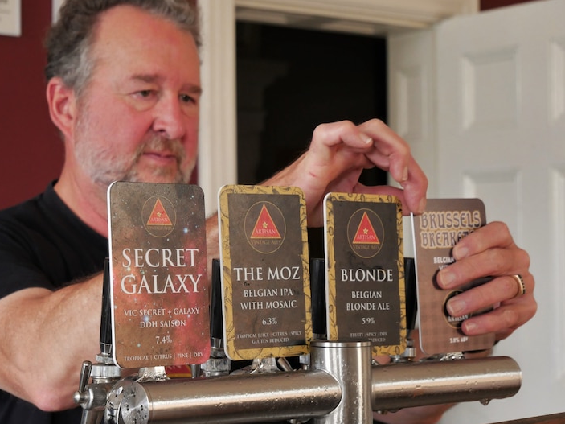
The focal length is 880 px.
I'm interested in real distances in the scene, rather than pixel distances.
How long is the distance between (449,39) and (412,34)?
0.70 ft

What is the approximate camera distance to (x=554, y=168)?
110 inches

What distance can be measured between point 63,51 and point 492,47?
1782 mm

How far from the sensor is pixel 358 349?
2.10 feet

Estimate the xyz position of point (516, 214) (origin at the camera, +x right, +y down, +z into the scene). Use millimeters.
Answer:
(767, 8, 2910)

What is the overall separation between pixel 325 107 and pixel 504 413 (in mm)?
1598

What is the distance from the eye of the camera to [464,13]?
3237mm

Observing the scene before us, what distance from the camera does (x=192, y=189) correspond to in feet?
2.08

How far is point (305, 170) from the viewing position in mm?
797

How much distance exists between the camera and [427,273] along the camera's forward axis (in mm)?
763

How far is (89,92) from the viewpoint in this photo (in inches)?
61.2

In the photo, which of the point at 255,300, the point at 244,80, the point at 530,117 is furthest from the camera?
the point at 244,80

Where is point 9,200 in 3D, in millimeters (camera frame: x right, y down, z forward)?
(-740, -30, 2368)

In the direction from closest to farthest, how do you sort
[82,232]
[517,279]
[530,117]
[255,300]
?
[255,300]
[517,279]
[82,232]
[530,117]

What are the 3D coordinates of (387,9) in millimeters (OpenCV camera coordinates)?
(366, -705, 3079)

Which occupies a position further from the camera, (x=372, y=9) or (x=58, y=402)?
(x=372, y=9)

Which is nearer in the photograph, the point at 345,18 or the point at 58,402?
the point at 58,402

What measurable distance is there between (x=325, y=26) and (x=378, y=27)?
0.67 ft

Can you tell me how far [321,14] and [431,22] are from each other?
0.46m

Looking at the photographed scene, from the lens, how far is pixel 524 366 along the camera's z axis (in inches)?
113

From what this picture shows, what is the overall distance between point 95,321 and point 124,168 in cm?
62

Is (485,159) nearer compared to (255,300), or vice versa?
(255,300)

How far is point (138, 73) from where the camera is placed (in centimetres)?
148
